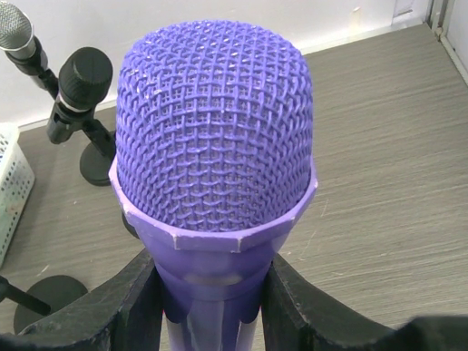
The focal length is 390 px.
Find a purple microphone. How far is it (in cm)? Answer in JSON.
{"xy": [213, 175], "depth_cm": 8.0}
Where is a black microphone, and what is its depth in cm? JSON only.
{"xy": [8, 24], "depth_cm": 42.3}
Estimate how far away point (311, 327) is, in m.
0.074
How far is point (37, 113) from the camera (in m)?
0.814
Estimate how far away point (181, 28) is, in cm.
8.3
